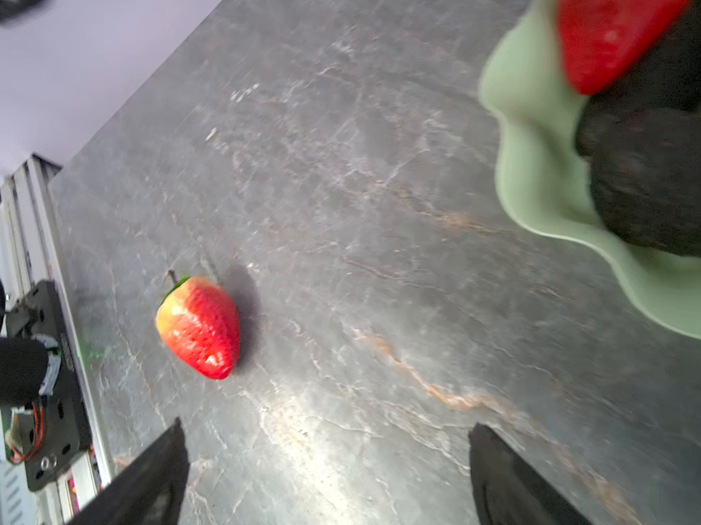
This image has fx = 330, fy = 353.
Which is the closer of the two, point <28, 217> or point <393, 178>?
point <393, 178>

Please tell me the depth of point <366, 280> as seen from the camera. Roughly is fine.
about 25 centimetres

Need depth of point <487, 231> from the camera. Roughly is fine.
about 23 centimetres

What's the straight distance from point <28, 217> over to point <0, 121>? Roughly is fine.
about 13 centimetres

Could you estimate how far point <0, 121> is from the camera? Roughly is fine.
about 41 centimetres

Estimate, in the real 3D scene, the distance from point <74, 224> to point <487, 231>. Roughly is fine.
about 47 centimetres

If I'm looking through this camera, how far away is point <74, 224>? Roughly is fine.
about 38 centimetres

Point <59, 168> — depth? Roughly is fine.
about 47 centimetres

